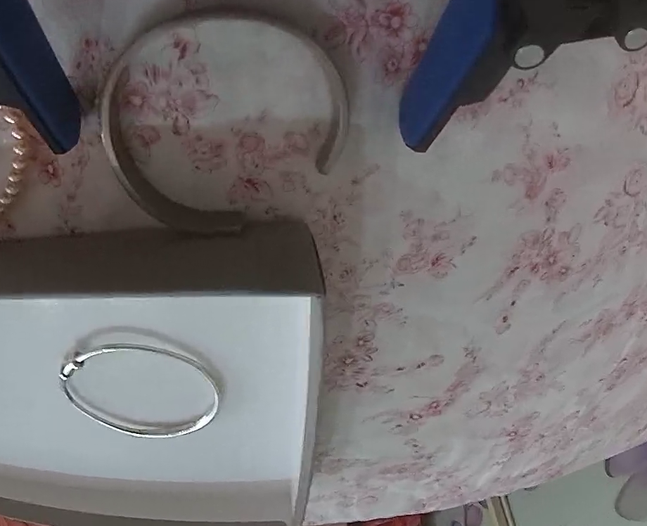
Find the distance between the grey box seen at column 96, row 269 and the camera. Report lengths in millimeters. roughly 108 mm
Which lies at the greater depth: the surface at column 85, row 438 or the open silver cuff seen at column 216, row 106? the surface at column 85, row 438
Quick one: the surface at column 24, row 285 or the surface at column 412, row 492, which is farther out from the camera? the surface at column 412, row 492
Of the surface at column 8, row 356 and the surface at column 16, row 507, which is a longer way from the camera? the surface at column 16, row 507
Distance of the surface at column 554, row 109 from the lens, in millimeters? roughly 125 mm
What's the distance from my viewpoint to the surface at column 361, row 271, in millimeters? roughly 152 mm
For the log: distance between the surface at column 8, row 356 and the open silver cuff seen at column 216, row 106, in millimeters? roughly 146 mm
